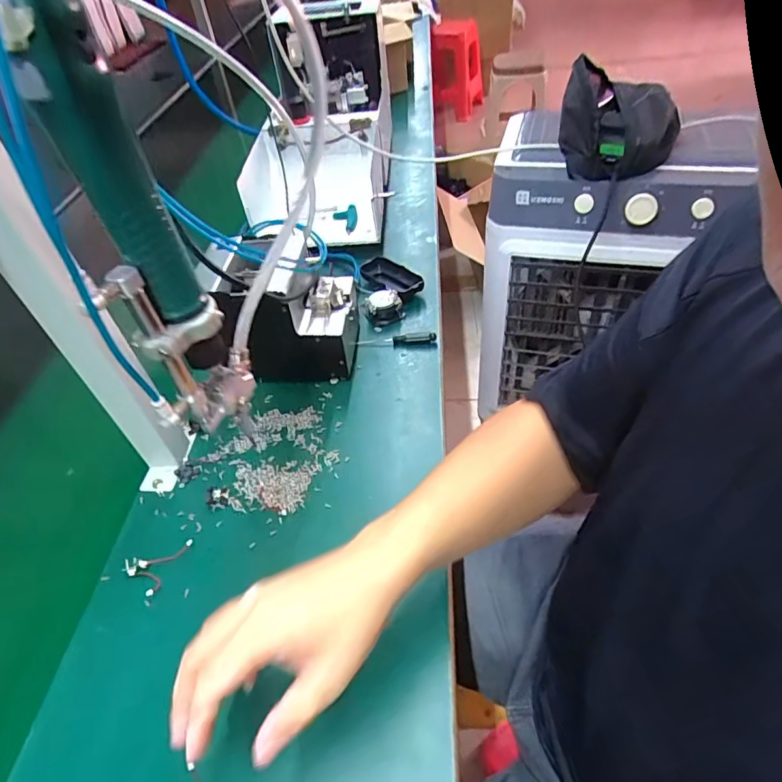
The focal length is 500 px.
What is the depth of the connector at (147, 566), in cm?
50.7
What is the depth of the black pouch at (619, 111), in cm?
70.7
